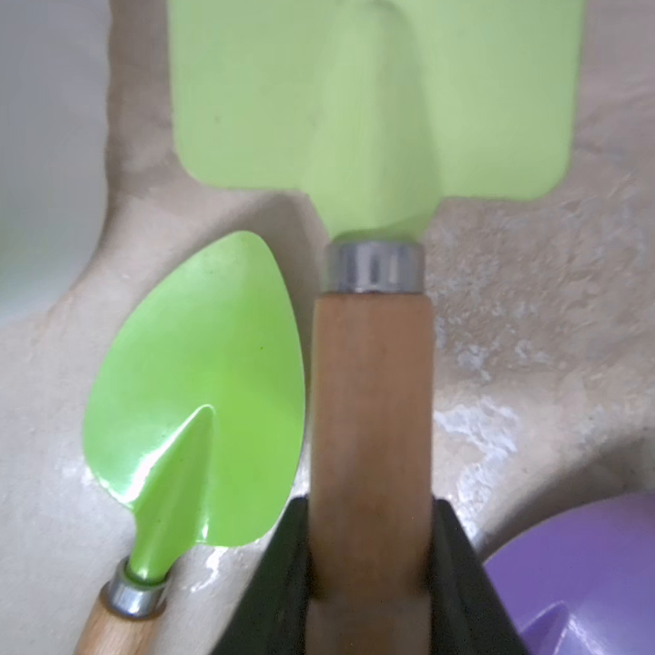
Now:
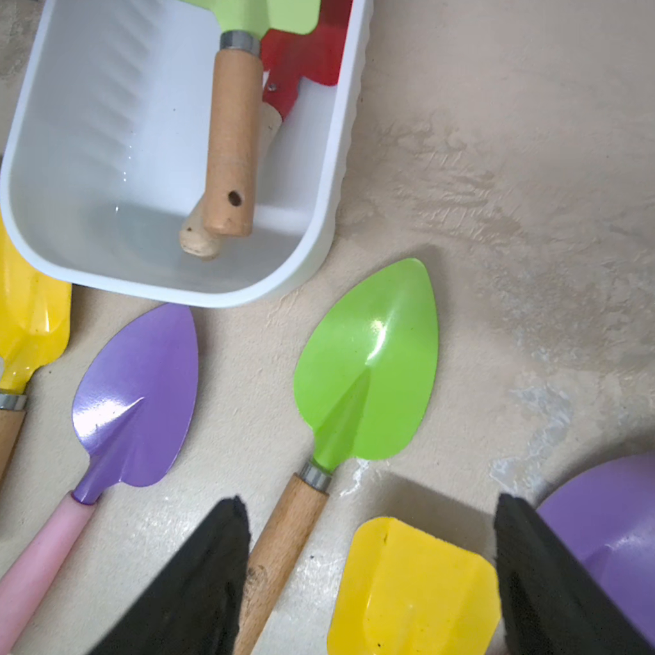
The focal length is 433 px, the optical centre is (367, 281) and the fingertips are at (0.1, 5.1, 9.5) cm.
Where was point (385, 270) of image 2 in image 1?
[205, 253]
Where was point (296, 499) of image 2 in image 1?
[100, 640]
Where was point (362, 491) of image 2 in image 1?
[222, 581]
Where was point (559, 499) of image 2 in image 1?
[505, 560]
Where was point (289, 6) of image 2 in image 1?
out of view
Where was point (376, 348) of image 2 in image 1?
[210, 382]
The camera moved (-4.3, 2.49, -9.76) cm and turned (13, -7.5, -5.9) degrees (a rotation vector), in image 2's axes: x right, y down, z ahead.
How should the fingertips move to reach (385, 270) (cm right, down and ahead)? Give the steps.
In image 1: (205, 253)
Lens distortion: small
Without the rotation = (205, 253) rotated by (-13, 7.5, 5.9) degrees = (265, 338)
Parallax in x = 265 - 385 = -120 px
Pixels from centre = 265 - 367 = -102 px
Depth = (focal length * move right - pixels from centre * move ahead) / parallax = (433 * (-4.3) - (-102) * (-9.76)) / (-120) = (-1861.9 - 995.52) / (-120) = -2857.42 / (-120) = 23.8 cm
Right of the camera = (x - centre x) * depth / focal length = (385 - 367) * 23.8 / 433 = 1.0 cm
Down from the camera = (y - centre y) * depth / focal length = (270 - 281) * 23.8 / 433 = -0.6 cm
Offset = (right, down, depth) - fingertips = (1.0, -0.6, 23.8) - (0.1, 5.1, 9.5) = (0.9, -5.7, 14.3) cm
Between the fingers? no
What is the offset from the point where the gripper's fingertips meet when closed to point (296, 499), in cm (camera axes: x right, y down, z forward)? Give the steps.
In image 1: (100, 640)
Lens distortion: small
Without the rotation = (100, 640) rotated by (-13, 7.5, 5.9) degrees = (76, 768)
Parallax in y = 768 - 499 = 269 px
Pixels from centre = 768 - 281 = 487 px
Depth = (focal length * move down - pixels from centre * move ahead) / parallax = (433 * 2.49 - 487 * (-9.76)) / 269 = (1078.17 - (-4753.12)) / 269 = 5831.29 / 269 = 21.7 cm
Right of the camera: about -3.6 cm
Down from the camera: about 10.2 cm
Offset = (right, down, depth) - fingertips = (-3.6, 10.2, 21.7) - (0.1, 5.1, 9.5) = (-3.7, 5.1, 12.2) cm
Between the fingers? no
